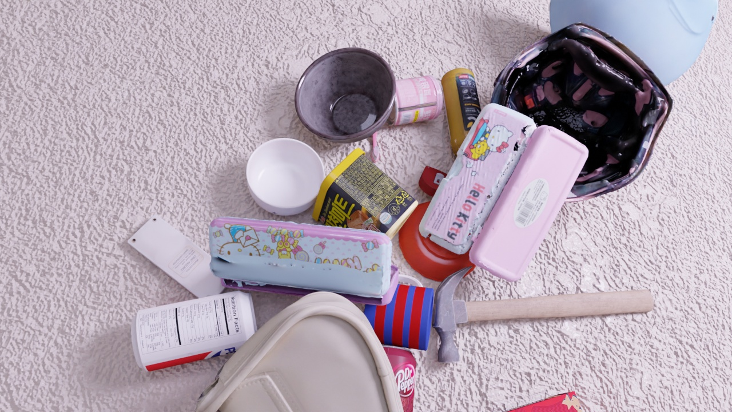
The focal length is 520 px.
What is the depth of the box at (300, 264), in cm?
61.2
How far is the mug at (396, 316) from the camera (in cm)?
65.8
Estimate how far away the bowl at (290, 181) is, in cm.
71.4
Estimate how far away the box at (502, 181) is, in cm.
67.2
